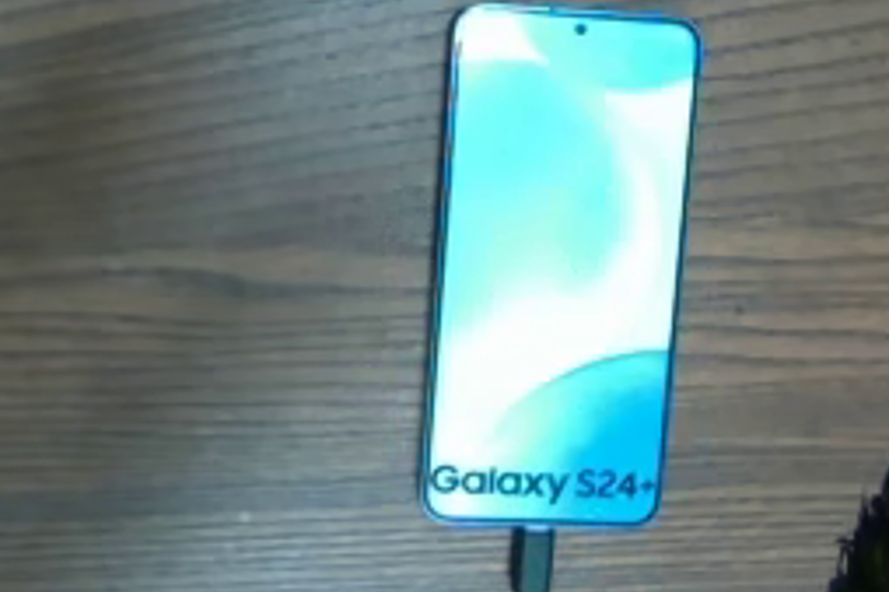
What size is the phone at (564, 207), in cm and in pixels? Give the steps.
Real span ≈ 15.7 cm
Edges: (542, 525), (579, 11)
Span in the image = √((579 − 542)² + (525 − 11)²) = 515 px
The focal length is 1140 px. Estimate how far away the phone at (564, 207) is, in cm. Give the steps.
Distance from the camera = focal length × real span / span in the image = 1140 × 15.7 / 515 = 34.8 cm
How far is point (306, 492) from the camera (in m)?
0.353
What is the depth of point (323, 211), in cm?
34.5
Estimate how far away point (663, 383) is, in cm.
34.9
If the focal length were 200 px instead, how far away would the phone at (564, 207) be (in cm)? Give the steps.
Distance from the camera = focal length × real span / span in the image = 200 × 15.7 / 515 = 6.1 cm
